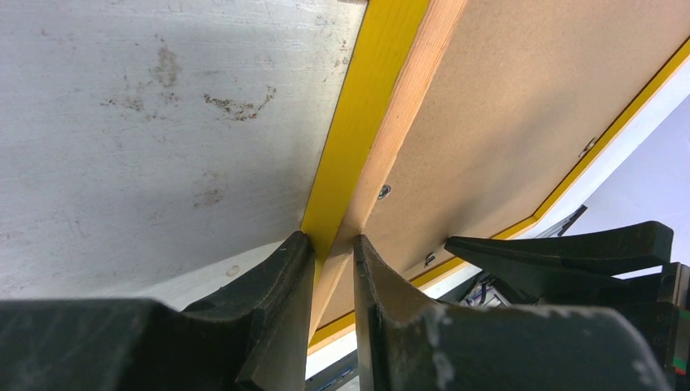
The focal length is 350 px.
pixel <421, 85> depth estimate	0.11 meters
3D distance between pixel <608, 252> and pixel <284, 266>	0.18 meters
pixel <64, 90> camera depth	0.07 meters
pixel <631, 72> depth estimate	0.26 meters
